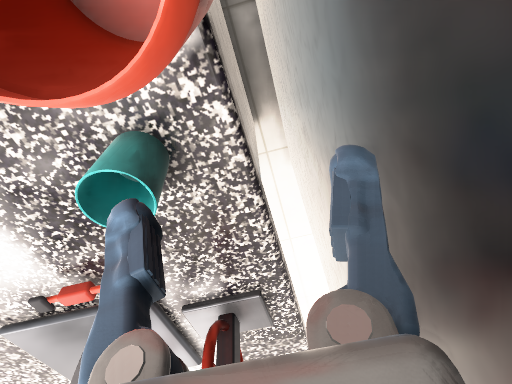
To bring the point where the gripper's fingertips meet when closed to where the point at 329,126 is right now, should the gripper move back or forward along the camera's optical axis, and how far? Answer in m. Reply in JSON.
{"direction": "forward", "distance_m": 0.134}

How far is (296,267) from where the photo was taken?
190.3 cm

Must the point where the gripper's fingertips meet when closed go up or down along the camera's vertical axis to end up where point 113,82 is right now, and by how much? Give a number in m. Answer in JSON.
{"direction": "up", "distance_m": 0.043}

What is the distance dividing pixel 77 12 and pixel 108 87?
18.7cm

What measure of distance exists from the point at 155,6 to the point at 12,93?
0.538 feet

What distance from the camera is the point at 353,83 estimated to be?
0.527ft

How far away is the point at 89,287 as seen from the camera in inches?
16.75

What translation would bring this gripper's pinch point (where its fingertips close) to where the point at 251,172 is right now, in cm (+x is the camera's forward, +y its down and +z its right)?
(23.8, -2.4, 0.1)

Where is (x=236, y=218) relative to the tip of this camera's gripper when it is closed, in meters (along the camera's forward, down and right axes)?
(0.277, 0.035, -0.020)

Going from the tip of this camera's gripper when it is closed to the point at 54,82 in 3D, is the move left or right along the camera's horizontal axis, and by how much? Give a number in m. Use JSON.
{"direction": "left", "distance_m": 0.100}

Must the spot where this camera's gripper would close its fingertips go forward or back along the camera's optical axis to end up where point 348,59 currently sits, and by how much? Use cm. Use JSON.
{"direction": "forward", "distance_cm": 3.6}

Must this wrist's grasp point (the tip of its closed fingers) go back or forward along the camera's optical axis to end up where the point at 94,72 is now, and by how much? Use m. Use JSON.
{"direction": "forward", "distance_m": 0.058}

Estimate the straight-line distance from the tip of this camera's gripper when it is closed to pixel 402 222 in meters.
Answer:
0.077

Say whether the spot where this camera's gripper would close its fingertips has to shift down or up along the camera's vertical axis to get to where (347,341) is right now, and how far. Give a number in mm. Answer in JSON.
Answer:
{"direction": "down", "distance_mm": 29}

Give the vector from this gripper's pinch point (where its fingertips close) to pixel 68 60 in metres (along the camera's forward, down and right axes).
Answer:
(0.062, -0.082, -0.110)

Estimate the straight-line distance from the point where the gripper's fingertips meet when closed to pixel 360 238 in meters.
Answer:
0.056

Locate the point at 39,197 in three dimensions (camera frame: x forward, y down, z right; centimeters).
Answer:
(36.2, 0.7, -26.4)

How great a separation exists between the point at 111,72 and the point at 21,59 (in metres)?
0.044

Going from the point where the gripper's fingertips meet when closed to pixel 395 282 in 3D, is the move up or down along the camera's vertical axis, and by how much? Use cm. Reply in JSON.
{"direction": "down", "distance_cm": 2.0}

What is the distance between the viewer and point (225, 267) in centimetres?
45.8
